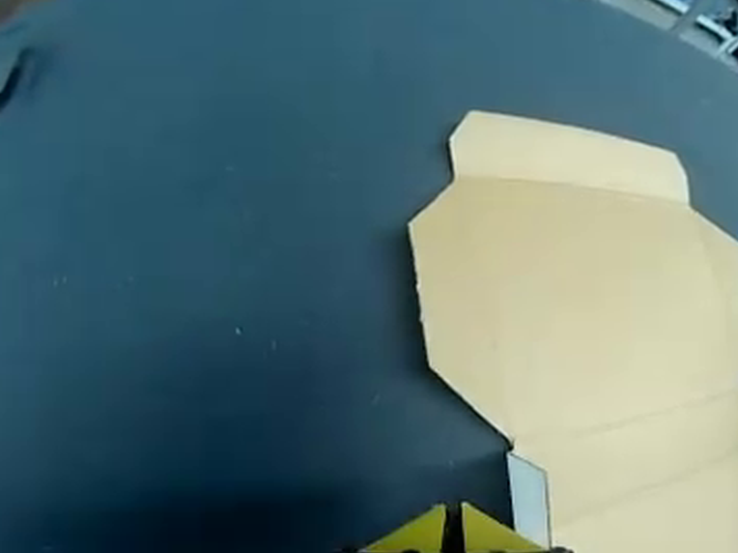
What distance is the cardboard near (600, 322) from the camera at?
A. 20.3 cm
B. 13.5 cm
A. 20.3 cm
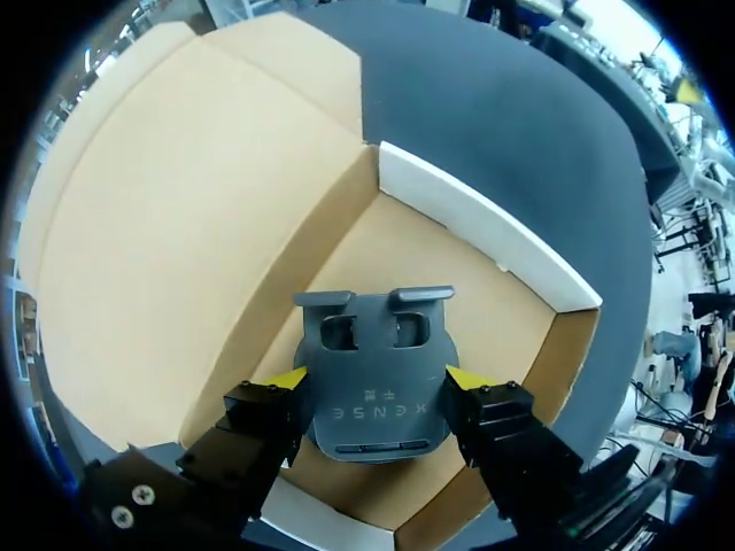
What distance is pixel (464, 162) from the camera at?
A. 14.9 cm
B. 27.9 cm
A. 14.9 cm
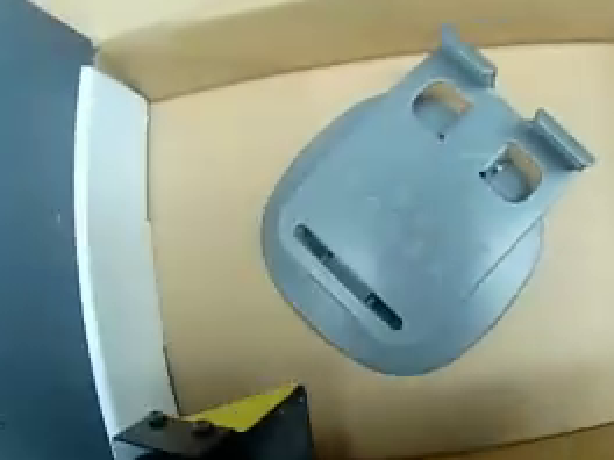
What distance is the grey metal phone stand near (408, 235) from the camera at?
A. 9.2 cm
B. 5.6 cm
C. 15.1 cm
C. 15.1 cm
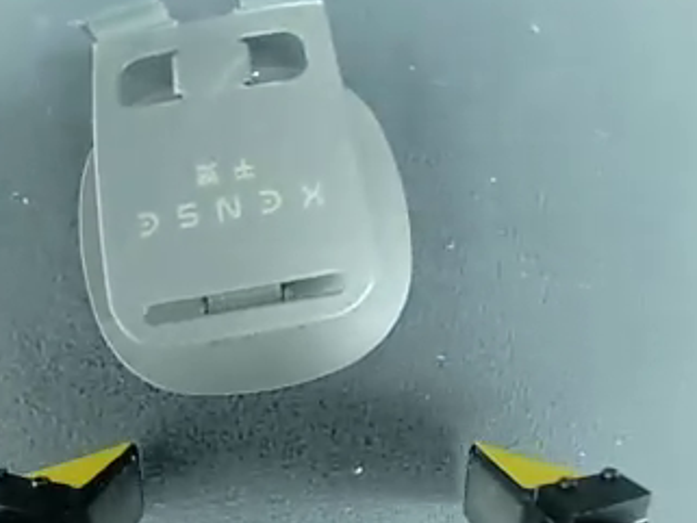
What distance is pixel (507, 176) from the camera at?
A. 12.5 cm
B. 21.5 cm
A. 12.5 cm
